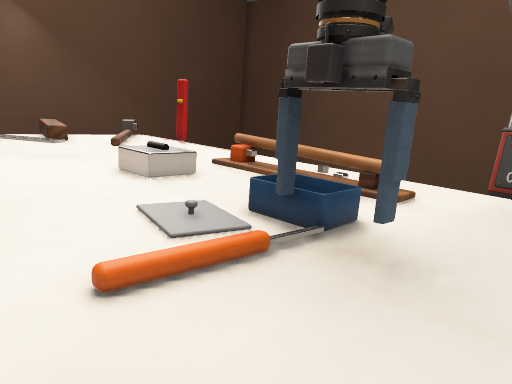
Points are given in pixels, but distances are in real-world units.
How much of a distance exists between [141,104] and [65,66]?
0.489 m

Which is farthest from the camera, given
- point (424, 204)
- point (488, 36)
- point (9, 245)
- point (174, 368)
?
point (488, 36)

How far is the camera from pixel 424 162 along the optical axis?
2.183 metres

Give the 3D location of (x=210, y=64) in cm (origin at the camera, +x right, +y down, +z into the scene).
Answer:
(-32.6, -91.4, 278.0)

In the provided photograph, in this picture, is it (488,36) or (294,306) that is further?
(488,36)

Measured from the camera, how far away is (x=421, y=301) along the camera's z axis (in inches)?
12.63

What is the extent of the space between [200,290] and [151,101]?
236.3 cm

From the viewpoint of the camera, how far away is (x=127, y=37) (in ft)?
7.527

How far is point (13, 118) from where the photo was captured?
1944 millimetres

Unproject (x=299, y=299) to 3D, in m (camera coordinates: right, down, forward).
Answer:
(0.035, 0.086, 0.309)

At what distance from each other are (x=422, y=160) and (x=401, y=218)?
176.9cm

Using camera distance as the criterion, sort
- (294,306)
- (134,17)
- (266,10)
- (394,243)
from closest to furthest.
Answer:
(294,306) → (394,243) → (134,17) → (266,10)

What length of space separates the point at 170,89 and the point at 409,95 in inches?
94.84

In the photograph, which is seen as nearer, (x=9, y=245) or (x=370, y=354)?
(x=370, y=354)

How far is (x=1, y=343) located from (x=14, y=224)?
0.805ft

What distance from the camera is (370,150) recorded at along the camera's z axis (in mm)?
2395

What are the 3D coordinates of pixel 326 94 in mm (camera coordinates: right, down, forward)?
(466, -645, 2564)

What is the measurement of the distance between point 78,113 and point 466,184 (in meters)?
2.148

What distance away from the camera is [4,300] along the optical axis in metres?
0.275

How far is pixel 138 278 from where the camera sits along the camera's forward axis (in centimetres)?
30.6

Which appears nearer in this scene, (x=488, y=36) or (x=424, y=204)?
(x=424, y=204)

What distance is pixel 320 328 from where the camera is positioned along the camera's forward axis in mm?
269

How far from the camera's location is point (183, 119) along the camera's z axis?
0.846 m
